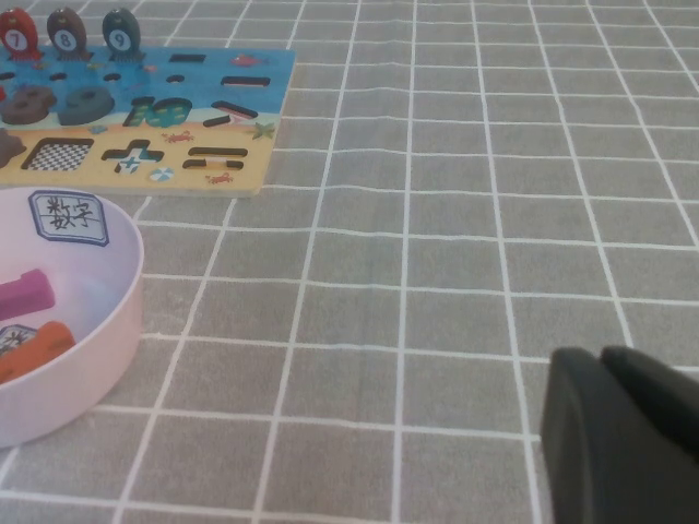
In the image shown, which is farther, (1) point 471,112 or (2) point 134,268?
(1) point 471,112

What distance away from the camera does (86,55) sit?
51.4 cm

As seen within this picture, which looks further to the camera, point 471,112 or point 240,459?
point 471,112

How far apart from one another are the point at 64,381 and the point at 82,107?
264mm

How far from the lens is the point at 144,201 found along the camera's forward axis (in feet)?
1.238

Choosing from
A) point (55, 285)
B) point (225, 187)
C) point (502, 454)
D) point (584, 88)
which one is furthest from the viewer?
point (584, 88)

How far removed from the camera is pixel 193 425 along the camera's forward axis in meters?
0.265

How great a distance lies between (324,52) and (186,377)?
0.331m

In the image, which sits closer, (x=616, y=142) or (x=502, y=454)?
(x=502, y=454)

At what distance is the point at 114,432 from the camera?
0.863ft

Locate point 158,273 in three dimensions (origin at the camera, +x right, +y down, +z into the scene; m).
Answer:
(-0.091, 0.002, 0.332)

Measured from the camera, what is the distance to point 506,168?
0.397m

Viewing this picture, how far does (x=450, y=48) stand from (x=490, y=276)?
0.269 m

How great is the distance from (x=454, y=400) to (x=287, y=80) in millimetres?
293

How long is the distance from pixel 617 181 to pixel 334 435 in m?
0.236

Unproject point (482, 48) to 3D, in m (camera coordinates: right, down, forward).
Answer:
(0.112, -0.175, 0.525)

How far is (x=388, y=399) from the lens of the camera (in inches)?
10.69

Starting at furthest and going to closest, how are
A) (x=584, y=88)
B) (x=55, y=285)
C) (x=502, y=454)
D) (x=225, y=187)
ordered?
1. (x=584, y=88)
2. (x=225, y=187)
3. (x=55, y=285)
4. (x=502, y=454)

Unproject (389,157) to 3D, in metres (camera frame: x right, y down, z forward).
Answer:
(0.030, -0.069, 0.408)

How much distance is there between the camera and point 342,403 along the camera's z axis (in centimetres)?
27.1

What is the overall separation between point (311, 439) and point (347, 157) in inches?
8.01

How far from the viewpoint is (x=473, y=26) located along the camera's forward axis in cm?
55.8

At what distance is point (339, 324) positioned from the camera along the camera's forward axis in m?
0.303
